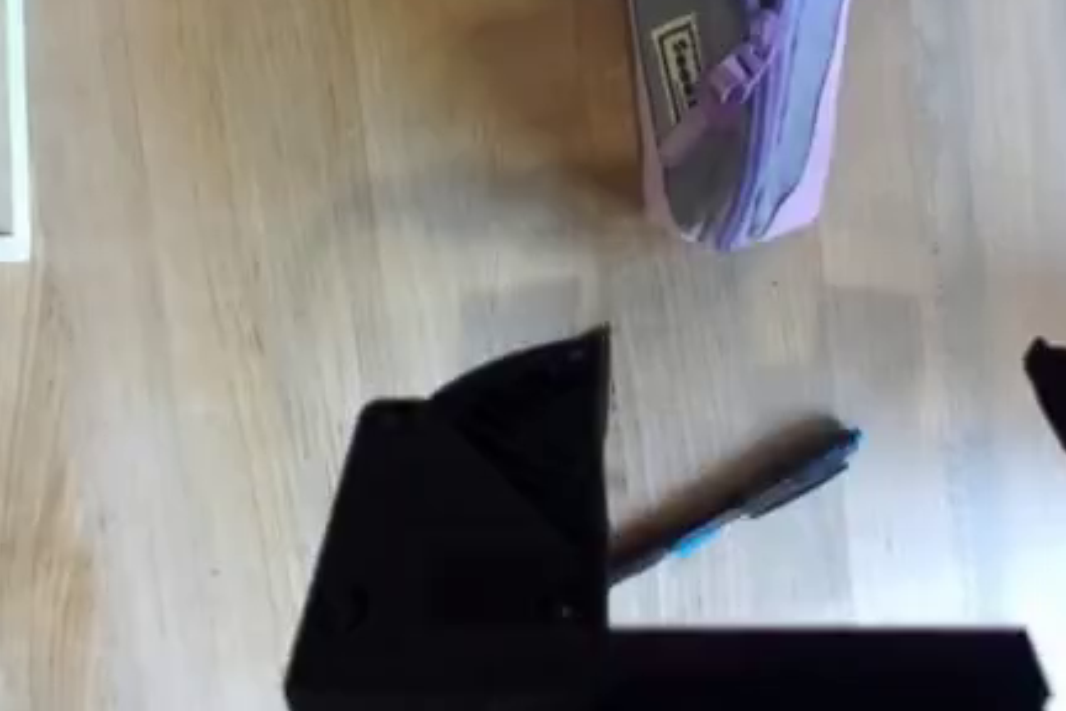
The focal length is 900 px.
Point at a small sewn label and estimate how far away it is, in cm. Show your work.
Location: (674, 38)
Edges: (672, 21), (692, 105)
Size in pixels = sqrt((692 - 672)^2 + (105 - 21)^2) = 86 px
True size: about 3.1 cm
Depth = focal length * true size / size in pixels = 900 * 3.1 / 86 = 32.4 cm
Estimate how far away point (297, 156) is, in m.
0.37
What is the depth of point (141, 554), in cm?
38.5
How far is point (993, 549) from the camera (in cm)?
38.8
